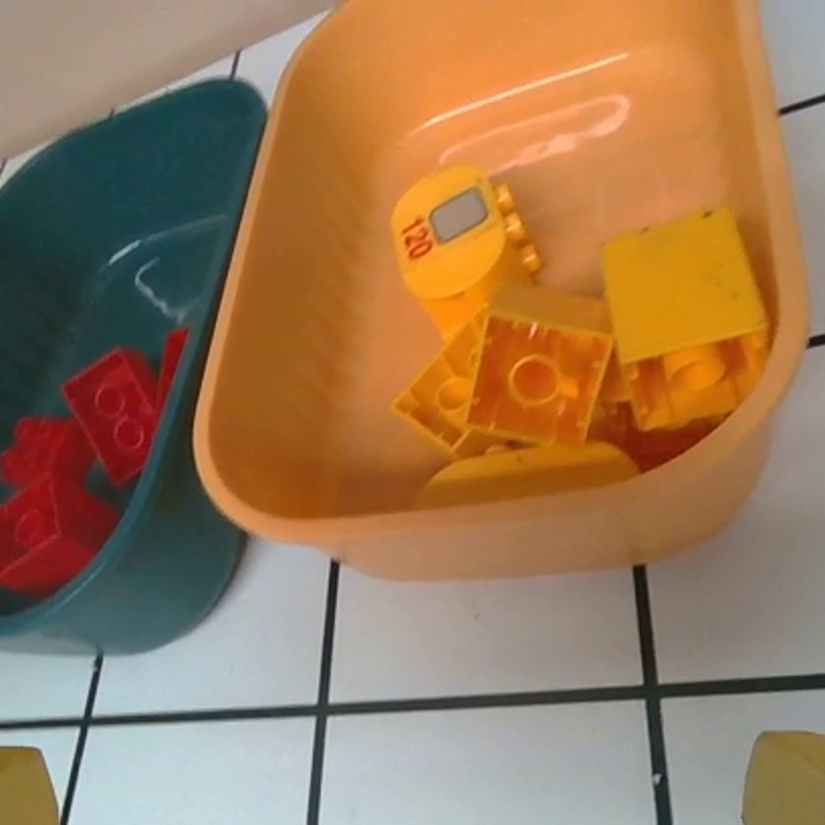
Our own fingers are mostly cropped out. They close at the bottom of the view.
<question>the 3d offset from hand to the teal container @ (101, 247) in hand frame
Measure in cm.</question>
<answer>14.4 centimetres left; 0.4 centimetres up; 35.1 centimetres forward</answer>
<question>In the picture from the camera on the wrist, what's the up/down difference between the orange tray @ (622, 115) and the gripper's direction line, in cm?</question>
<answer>6.6 centimetres up</answer>
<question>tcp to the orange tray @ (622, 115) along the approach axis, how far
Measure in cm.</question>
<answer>approximately 27.0 centimetres</answer>
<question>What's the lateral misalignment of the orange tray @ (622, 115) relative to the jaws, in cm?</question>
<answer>9.2 centimetres right</answer>
